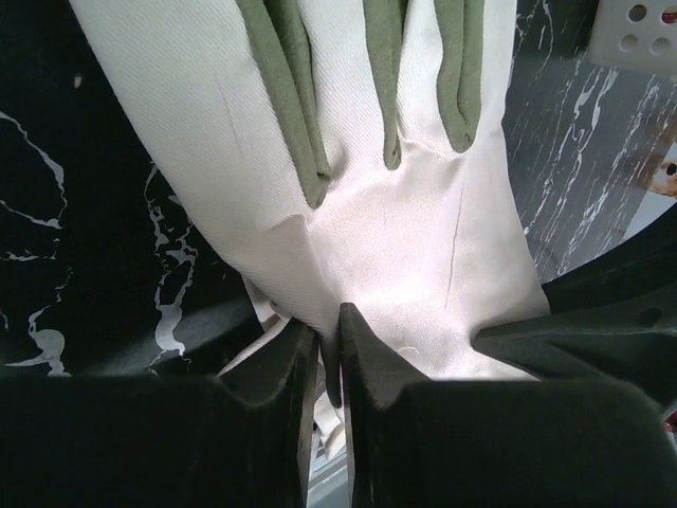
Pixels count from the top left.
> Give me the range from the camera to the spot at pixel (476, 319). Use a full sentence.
The spot at pixel (476, 319) has a depth from the camera of 21.1 centimetres.
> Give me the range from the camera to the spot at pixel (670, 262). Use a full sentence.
The spot at pixel (670, 262) has a depth from the camera of 16.5 centimetres.
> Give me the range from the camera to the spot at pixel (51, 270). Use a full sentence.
The spot at pixel (51, 270) has a depth from the camera of 10.3 centimetres.
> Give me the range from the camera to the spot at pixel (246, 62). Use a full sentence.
The spot at pixel (246, 62) has a depth from the camera of 10.7 centimetres.
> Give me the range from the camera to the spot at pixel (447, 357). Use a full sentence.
The spot at pixel (447, 357) has a depth from the camera of 21.1 centimetres.
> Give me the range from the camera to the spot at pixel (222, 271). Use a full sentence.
The spot at pixel (222, 271) has a depth from the camera of 14.0 centimetres.
